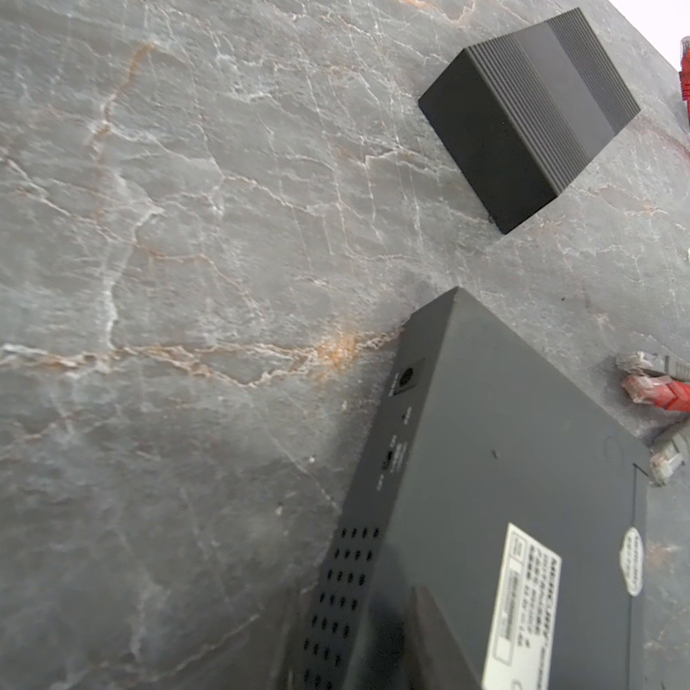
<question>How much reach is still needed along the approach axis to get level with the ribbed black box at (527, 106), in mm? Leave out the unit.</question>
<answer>148</answer>
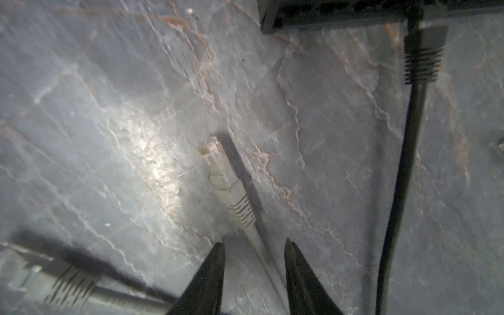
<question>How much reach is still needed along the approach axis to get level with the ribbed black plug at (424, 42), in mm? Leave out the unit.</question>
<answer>29</answer>
